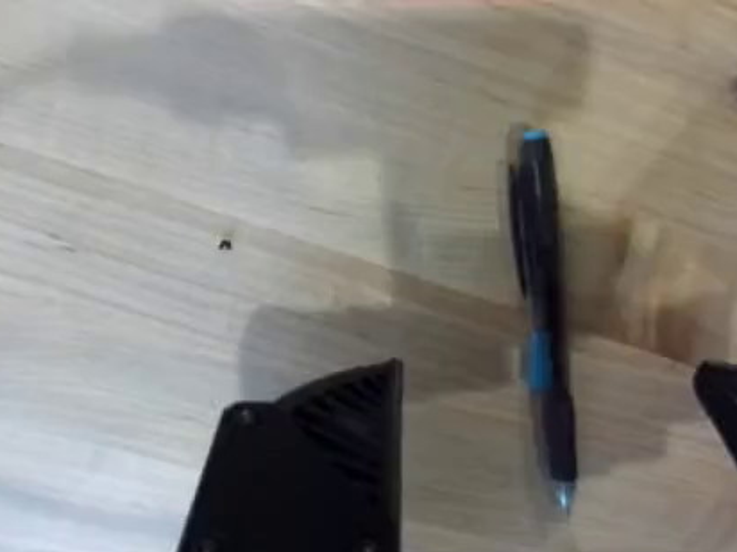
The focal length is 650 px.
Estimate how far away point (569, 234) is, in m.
0.23
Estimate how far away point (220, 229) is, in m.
0.22
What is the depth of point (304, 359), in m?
0.23
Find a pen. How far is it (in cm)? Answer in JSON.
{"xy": [535, 204], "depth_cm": 21.8}
